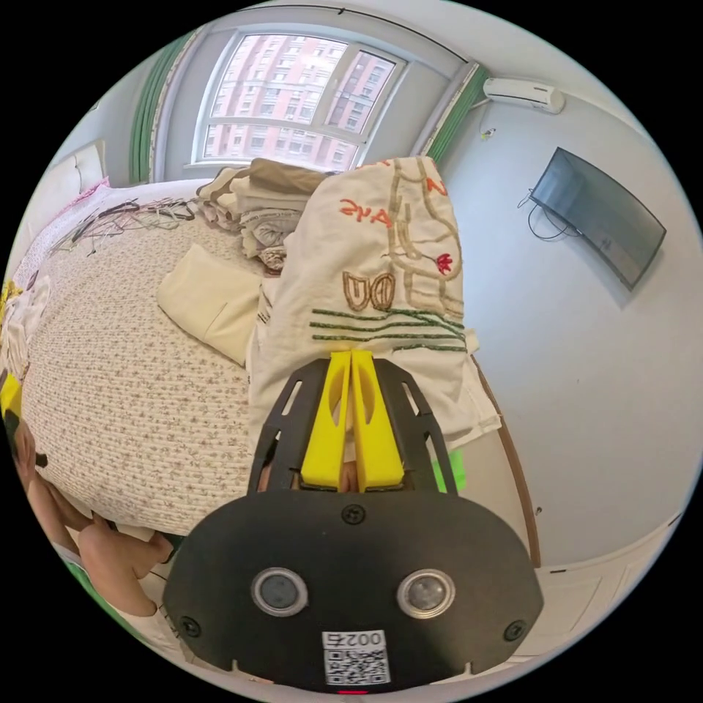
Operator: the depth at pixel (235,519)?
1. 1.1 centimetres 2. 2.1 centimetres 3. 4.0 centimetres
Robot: 3. 4.0 centimetres
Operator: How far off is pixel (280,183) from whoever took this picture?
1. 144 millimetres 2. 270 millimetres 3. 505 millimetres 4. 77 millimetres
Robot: 3. 505 millimetres
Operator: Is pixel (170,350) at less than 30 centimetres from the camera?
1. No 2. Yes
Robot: 1. No
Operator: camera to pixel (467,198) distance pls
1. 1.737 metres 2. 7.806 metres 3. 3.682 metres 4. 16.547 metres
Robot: 1. 1.737 metres
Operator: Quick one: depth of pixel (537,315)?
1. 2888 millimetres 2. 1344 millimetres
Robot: 2. 1344 millimetres
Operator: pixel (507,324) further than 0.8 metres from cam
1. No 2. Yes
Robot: 2. Yes
